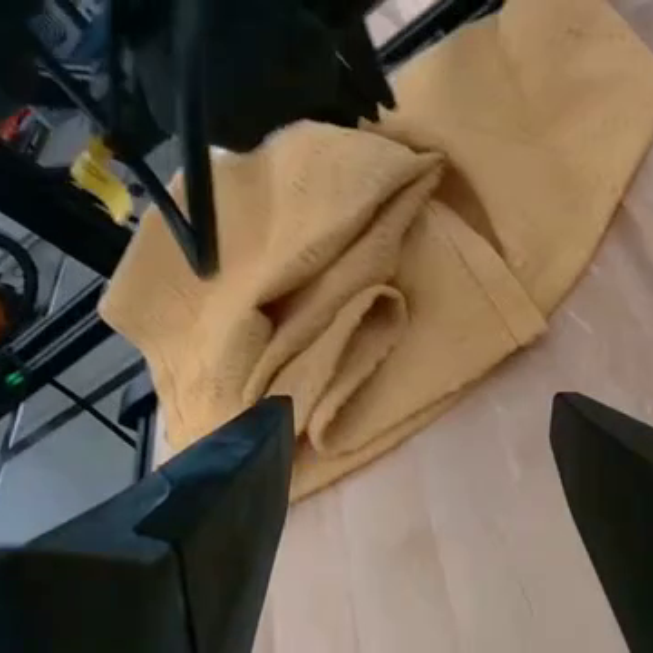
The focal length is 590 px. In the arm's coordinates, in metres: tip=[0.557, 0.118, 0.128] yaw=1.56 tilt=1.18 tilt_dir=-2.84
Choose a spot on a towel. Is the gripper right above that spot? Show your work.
Towel: at (390, 311)
Going straight down, the gripper lands at: (640, 595)
Error right in the picture ≈ -0.070 m
Error up in the picture ≈ 0.137 m
Picture right, in the arm's axes = (cos(yaw), sin(yaw)) = (cos(1.56), sin(1.56)) = (0.011, 1.000)
Picture up, in the arm's axes = (-sin(yaw), cos(yaw)) = (-1.000, 0.011)
Move = error right × picture right + error up × picture up = -0.070 × (0.011, 1.000) + 0.137 × (-1.000, 0.011) = (-0.138, -0.068) m
Goal = tip + move = (0.557, 0.118) + (-0.138, -0.068) = (0.419, 0.050) m
Distance to move = √((-0.138)² + (-0.068)²) = 0.154 m
Lined up (within 0.02 m)? 0.154 ≥ 0.02, so no
